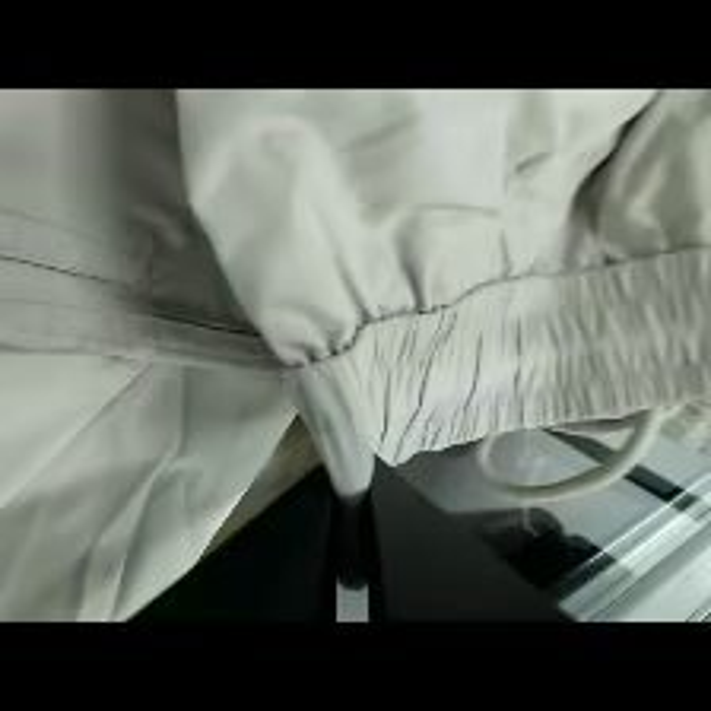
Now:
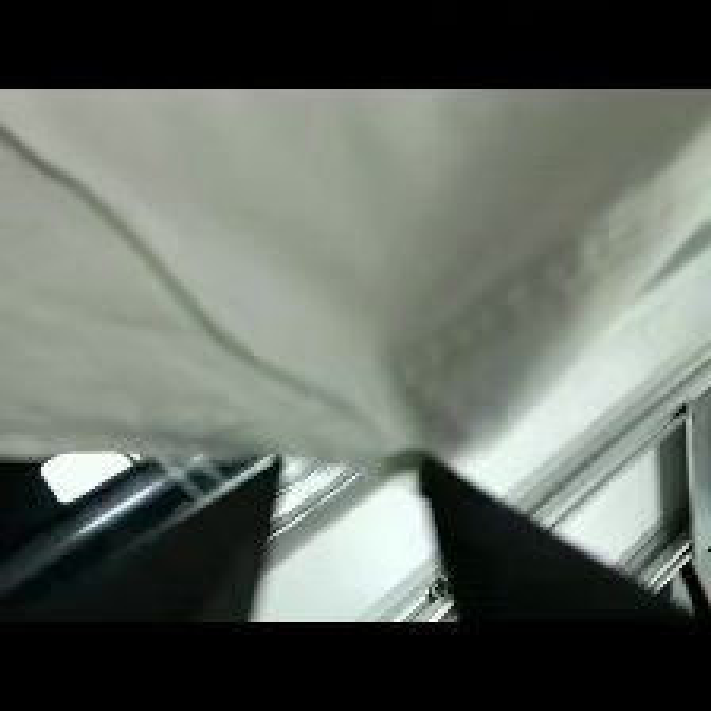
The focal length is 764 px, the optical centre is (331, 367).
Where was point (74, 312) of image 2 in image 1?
out of view
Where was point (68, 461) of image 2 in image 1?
out of view
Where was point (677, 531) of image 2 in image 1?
out of view
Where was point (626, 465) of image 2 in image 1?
out of view
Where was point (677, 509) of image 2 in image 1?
out of view
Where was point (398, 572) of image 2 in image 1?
out of view
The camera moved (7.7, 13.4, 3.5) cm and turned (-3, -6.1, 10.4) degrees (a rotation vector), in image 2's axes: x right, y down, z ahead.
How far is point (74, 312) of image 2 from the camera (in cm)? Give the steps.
Match in image 1: out of view, so can't triangulate
Depth ≈ 23.3 cm
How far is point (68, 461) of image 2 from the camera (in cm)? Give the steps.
Match in image 1: out of view, so can't triangulate
Depth ≈ 24.4 cm
